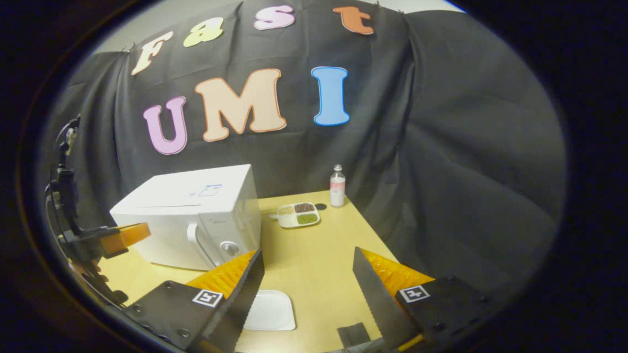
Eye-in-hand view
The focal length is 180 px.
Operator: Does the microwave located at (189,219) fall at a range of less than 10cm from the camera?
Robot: No
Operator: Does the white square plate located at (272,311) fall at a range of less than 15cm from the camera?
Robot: No
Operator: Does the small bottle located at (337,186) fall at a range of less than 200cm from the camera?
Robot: Yes
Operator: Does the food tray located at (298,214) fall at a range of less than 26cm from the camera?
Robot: No
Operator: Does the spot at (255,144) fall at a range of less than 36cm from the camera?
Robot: No
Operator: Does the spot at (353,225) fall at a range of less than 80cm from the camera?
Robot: Yes
